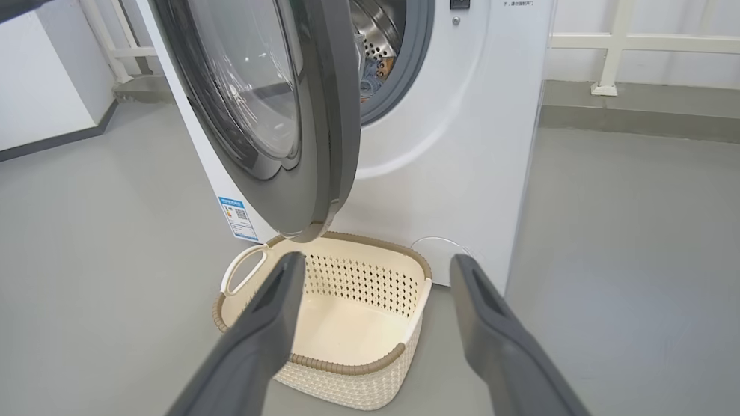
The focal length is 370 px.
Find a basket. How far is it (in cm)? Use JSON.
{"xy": [367, 283], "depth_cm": 59.9}
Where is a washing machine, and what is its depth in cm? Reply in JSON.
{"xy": [337, 102], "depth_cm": 23.7}
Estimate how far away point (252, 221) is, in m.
0.725
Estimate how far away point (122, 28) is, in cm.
157.0
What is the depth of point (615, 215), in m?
0.740
